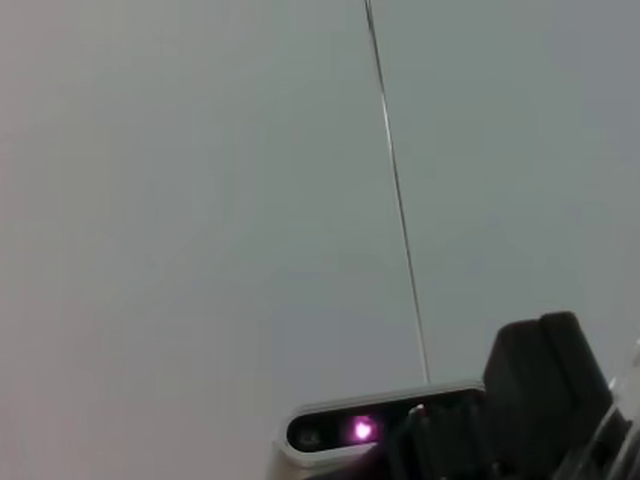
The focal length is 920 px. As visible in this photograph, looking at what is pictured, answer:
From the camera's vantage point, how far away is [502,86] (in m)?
0.76

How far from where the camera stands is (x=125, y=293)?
737 millimetres

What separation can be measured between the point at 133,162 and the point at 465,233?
271mm

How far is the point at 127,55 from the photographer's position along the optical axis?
2.502 feet

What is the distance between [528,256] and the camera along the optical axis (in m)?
0.73

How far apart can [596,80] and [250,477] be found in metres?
0.42

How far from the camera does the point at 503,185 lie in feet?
2.43

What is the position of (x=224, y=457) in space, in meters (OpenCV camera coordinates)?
(-0.071, 0.164, 0.717)

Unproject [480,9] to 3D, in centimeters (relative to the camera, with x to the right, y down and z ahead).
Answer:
(13.6, -19.5, 76.8)

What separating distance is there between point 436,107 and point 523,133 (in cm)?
7.5

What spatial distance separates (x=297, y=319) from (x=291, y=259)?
1.86 inches

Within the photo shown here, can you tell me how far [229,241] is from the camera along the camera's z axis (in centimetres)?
74.0

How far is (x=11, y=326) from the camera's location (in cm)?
73.7

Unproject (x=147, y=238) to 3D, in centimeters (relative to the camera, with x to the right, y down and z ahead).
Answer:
(-13.5, -0.2, 74.1)

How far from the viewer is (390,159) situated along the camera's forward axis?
0.74 metres

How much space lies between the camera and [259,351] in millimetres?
730

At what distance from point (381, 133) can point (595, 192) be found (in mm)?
181

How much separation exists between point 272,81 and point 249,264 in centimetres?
15.1
